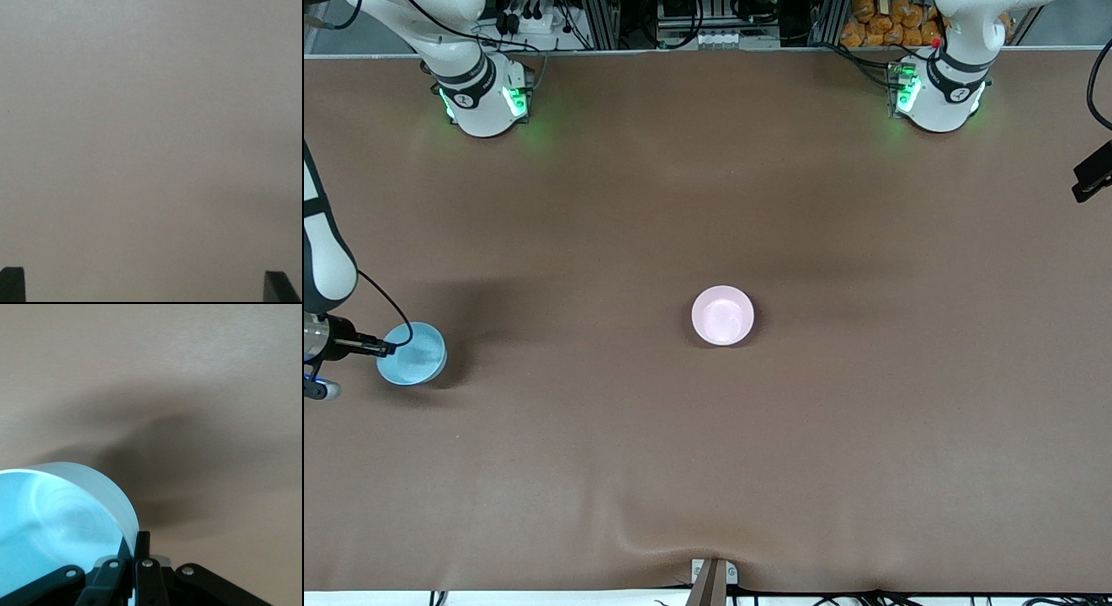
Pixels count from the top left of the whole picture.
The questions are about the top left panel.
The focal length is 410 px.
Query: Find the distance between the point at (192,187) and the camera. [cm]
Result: Around 63.2cm
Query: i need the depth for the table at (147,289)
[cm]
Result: Around 67.3cm
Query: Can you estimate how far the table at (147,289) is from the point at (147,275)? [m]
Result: Around 0.024m
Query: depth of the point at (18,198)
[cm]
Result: Around 66.3cm
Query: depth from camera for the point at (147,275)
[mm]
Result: Around 669mm
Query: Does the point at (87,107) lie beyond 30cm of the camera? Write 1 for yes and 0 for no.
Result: 1
